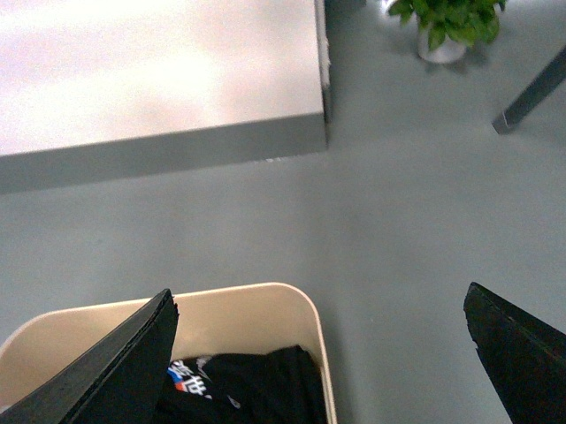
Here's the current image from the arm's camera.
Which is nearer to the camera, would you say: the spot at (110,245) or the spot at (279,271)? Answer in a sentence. Of the two, the spot at (110,245) and the spot at (279,271), the one nearest the camera is the spot at (279,271).
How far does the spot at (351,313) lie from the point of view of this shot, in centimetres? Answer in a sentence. The range from the camera to the spot at (351,313) is 62.5 cm.
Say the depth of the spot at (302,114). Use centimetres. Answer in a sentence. The range from the camera to the spot at (302,114) is 81.7 cm.
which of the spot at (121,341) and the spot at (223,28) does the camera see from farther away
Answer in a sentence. For the spot at (121,341) versus the spot at (223,28), the deeper object is the spot at (223,28).
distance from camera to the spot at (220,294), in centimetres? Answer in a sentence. Along the camera's viewing axis, the spot at (220,294) is 41.2 cm out.
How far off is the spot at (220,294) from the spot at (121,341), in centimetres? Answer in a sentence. The direct distance between the spot at (121,341) and the spot at (220,294) works out to 34.5 cm.
